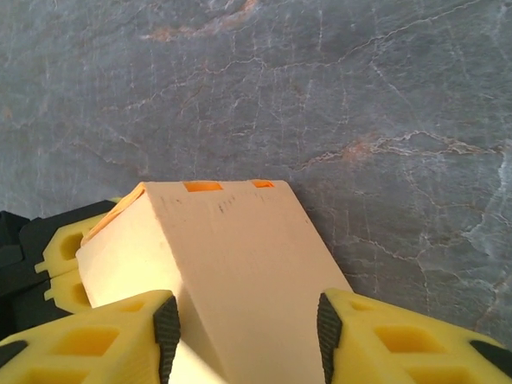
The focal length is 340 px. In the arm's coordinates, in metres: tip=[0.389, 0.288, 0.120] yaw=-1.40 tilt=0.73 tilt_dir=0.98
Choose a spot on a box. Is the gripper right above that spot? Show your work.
Box: pixel (215, 249)
Where the gripper would land: (348, 247)
Gap right in the image ≈ -0.018 m
Gap up in the image ≈ 0.011 m
Image right, in the arm's axes = (cos(yaw), sin(yaw)) = (cos(-1.40), sin(-1.40)) = (0.170, -0.985)
Image up, in the arm's axes = (-sin(yaw), cos(yaw)) = (0.985, 0.170)
Move = gap right * image right + gap up * image up = -0.018 * (0.170, -0.985) + 0.011 * (0.985, 0.170) = (0.008, 0.020) m
Target = tip + move = (0.389, 0.288) + (0.008, 0.020) = (0.397, 0.308) m
Length of the move = sqrt(0.008^2 + 0.020^2) = 0.022 m
Lined up (within 0.02 m)? 0.022 >= 0.02, so no
